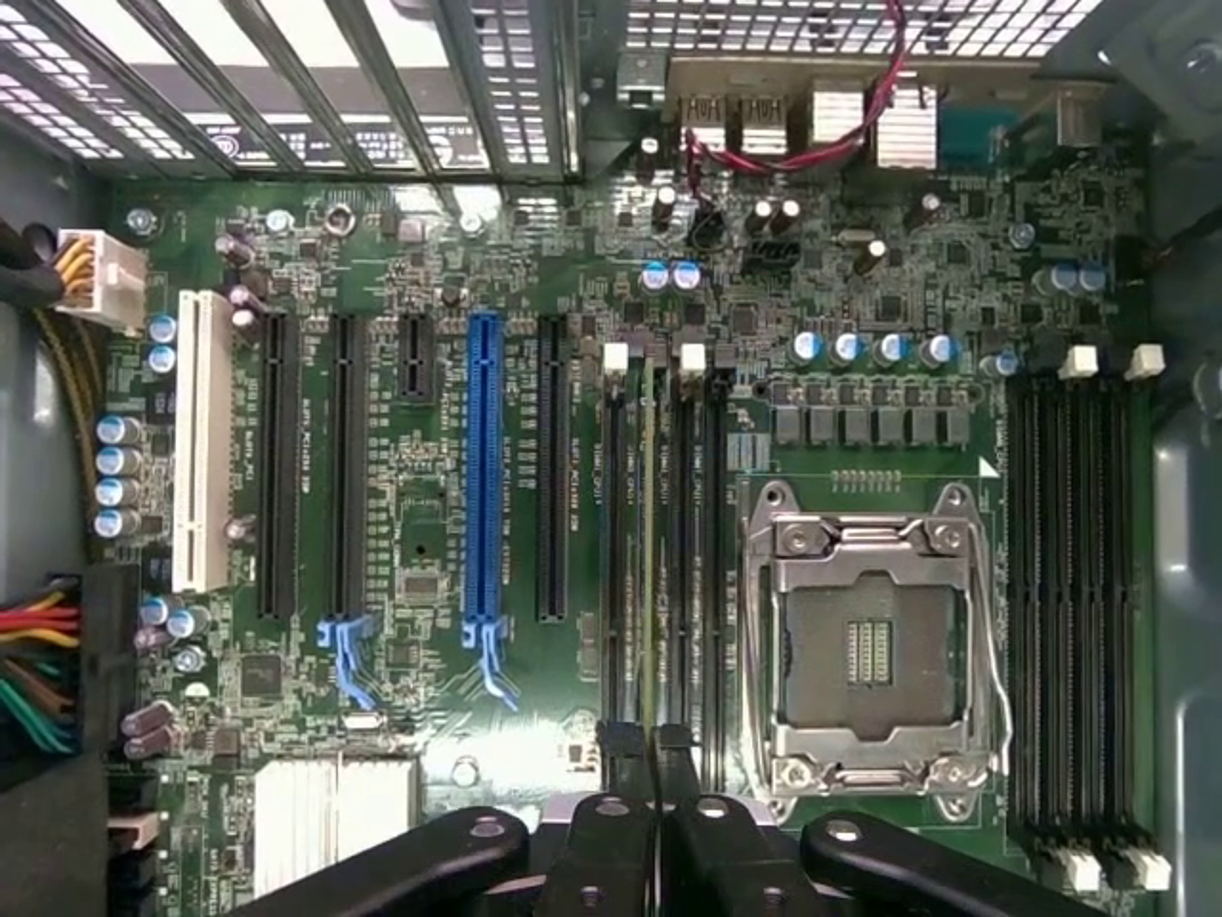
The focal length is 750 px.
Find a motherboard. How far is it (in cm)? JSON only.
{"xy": [766, 467], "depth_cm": 23.2}
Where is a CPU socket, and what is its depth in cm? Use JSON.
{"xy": [871, 667], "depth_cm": 22.8}
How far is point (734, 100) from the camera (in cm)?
21.9
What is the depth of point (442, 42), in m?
0.160
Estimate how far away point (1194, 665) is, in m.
0.222
